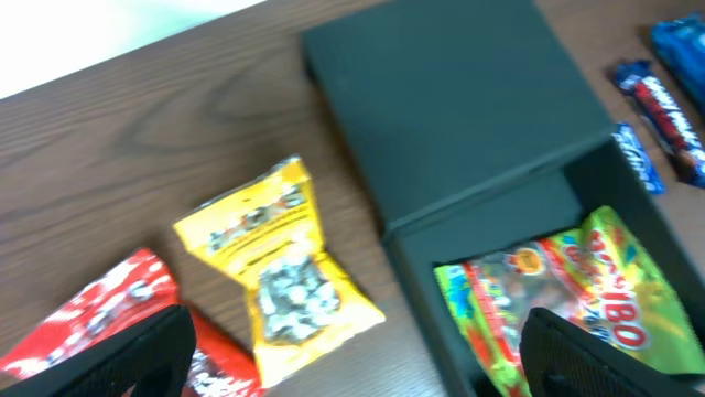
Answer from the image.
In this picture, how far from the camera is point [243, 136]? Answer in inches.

About 14.0 inches

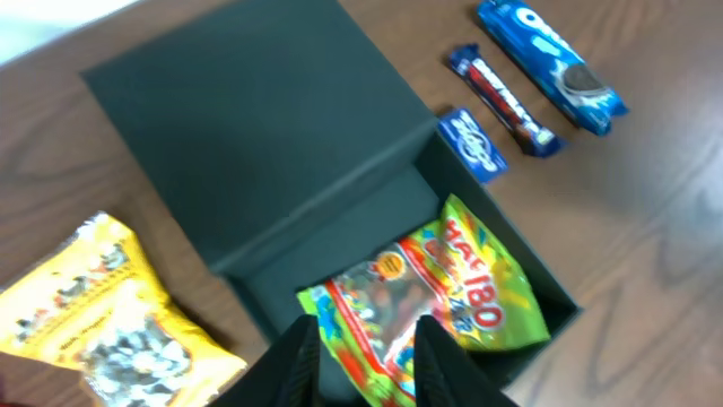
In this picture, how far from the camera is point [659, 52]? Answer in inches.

About 17.7 inches

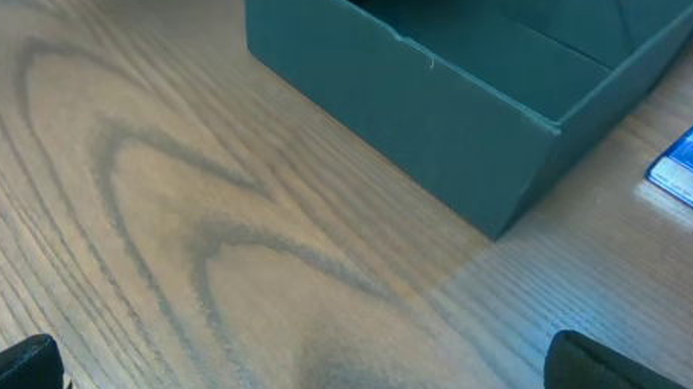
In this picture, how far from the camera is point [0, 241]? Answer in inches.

About 9.0 inches

